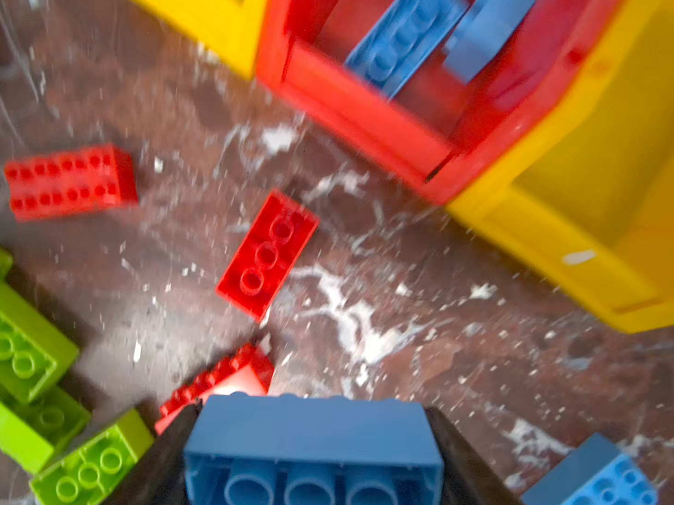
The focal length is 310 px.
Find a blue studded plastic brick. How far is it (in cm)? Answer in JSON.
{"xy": [387, 467], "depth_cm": 7.3}
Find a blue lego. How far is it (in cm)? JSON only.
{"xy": [427, 9], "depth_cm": 16.6}
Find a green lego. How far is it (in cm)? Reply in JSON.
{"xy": [75, 485], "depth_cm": 18.7}
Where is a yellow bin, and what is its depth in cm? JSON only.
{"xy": [621, 199], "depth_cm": 19.3}
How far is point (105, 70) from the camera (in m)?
0.197
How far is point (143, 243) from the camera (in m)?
0.201
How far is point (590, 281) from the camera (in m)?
0.162
